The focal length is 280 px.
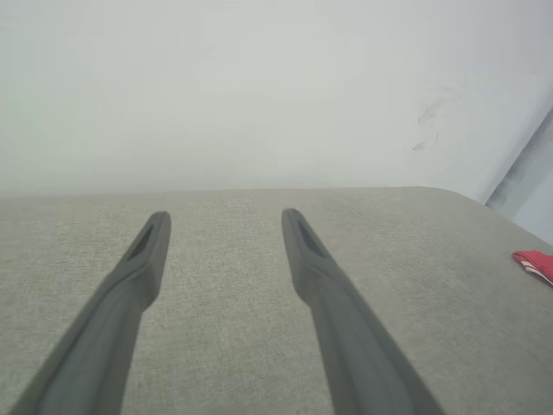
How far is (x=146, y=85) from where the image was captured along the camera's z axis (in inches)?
16.36

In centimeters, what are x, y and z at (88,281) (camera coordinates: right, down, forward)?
(-14.7, 5.9, 20.6)

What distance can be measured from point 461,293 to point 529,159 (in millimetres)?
968

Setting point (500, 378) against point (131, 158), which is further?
point (131, 158)

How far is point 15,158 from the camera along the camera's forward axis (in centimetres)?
38.4

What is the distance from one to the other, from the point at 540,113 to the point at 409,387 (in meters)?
1.225

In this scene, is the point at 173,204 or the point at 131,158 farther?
the point at 131,158

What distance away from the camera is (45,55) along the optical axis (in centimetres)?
33.8

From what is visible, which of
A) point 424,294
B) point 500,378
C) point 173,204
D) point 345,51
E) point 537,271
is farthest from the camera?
point 345,51

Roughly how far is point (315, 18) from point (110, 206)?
445 millimetres

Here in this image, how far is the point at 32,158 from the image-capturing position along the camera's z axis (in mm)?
395

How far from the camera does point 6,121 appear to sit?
1.164 feet

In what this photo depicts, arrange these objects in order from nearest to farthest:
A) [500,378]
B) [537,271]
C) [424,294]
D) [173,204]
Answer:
[500,378] < [424,294] < [173,204] < [537,271]

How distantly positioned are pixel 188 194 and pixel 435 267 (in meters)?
0.304

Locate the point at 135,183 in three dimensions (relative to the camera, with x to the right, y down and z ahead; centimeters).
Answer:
(-25.9, -4.4, 49.1)

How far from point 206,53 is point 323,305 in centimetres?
46.4

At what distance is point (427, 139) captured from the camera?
77.1cm

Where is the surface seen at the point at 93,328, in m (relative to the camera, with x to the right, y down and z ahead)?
(-0.040, 0.027, 0.058)

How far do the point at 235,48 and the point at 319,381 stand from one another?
1.514 feet

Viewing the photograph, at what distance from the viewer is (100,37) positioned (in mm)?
356

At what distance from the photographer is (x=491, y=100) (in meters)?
0.797

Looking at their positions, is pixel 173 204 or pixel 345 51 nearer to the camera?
pixel 173 204

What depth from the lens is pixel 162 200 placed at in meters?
0.338
